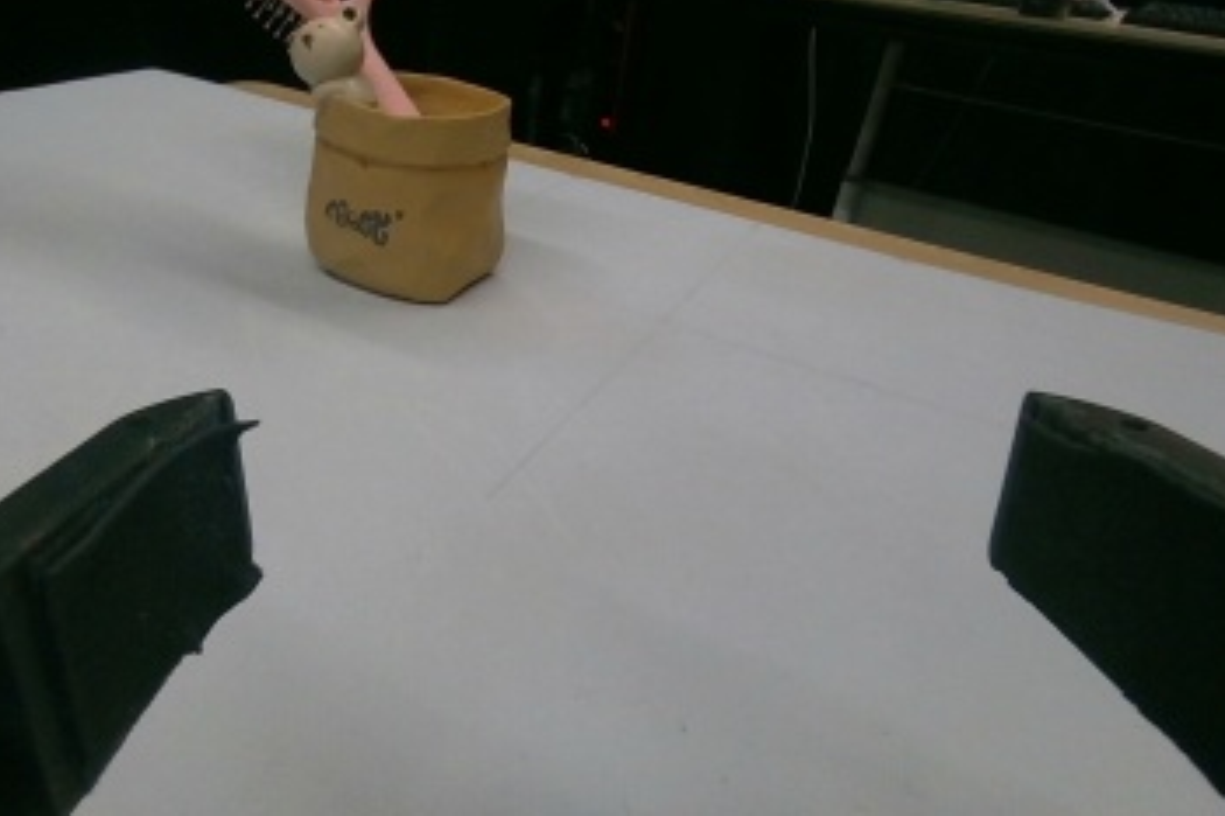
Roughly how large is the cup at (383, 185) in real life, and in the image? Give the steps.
Real size ≈ 7.8 cm
Edge pixels: (311, 181), (503, 194)
Apparent size = √((503 − 311)² + (194 − 181)²) = 192 px
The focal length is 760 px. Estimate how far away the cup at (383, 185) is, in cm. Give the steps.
Depth = focal length × real size / apparent size = 760 × 7.8 / 192 = 30.9 cm
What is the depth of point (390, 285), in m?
0.311
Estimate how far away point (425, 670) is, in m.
0.170
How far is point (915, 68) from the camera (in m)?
1.496
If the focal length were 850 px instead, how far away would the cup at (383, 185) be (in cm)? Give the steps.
Depth = focal length × real size / apparent size = 850 × 7.8 / 192 = 34.5 cm
